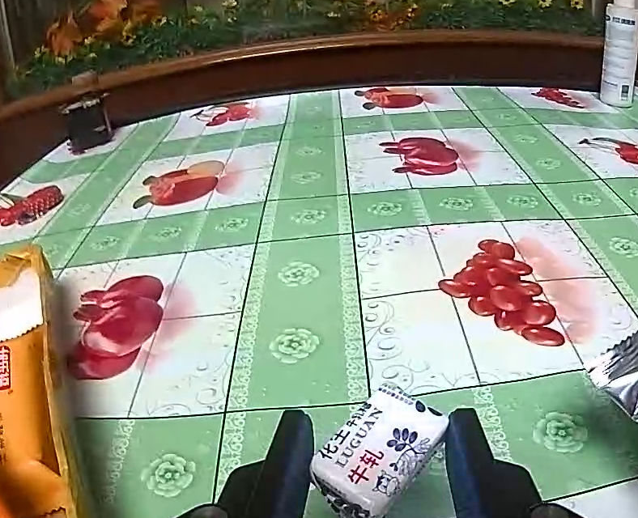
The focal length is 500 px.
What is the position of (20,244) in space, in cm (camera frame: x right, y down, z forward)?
(-25.0, -1.6, 36.3)

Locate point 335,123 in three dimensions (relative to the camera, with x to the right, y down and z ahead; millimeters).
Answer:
(15, -143, 513)

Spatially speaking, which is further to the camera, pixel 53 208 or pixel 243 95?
pixel 243 95

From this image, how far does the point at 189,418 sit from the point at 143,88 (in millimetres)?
1187

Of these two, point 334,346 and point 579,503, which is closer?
point 579,503

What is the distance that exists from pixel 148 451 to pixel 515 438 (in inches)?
5.74

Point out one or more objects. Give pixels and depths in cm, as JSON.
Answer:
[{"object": "table", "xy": [322, 248], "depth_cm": 30.1}, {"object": "white bottle", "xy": [618, 44], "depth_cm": 49.3}]

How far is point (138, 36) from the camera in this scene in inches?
46.46

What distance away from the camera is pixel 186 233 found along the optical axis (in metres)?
0.337

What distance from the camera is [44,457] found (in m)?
0.147

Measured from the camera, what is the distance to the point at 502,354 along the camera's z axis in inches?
8.17

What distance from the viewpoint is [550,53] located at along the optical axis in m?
1.162

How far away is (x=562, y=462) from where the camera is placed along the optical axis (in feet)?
0.512

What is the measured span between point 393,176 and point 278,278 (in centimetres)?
15.2

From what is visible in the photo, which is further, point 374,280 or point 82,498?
point 374,280

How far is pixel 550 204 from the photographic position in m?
0.323

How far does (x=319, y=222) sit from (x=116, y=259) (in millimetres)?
140

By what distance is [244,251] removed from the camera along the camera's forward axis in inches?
12.12
